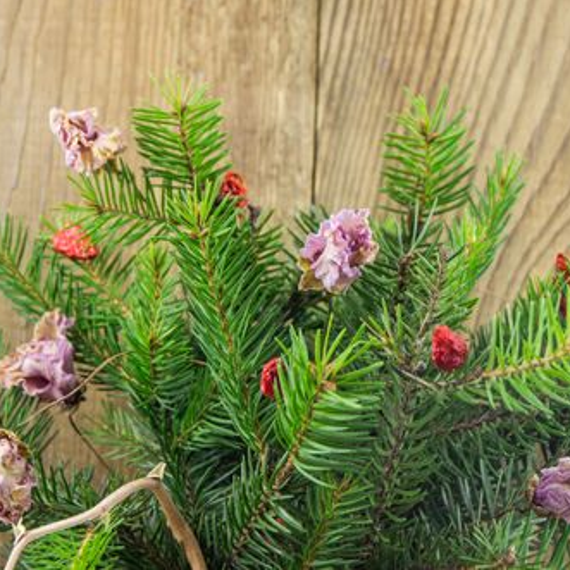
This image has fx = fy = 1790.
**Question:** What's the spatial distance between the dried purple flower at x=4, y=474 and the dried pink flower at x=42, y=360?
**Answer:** 11.9 cm

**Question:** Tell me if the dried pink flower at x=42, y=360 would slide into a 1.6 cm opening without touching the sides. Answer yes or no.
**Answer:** no

